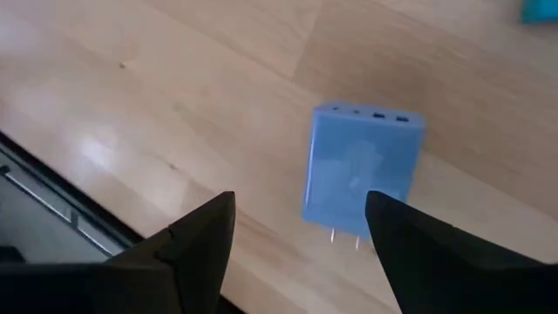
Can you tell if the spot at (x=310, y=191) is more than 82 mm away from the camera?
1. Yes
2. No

1.

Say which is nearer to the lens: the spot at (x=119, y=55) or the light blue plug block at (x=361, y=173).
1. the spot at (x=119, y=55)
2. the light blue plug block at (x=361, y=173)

2.

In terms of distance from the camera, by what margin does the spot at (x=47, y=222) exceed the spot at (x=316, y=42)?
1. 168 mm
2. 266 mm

1.

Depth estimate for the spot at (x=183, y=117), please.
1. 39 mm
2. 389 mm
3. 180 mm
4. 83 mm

3.

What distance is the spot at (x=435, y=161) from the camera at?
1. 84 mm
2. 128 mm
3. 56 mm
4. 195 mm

2.

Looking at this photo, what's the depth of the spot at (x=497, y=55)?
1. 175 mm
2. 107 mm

2.

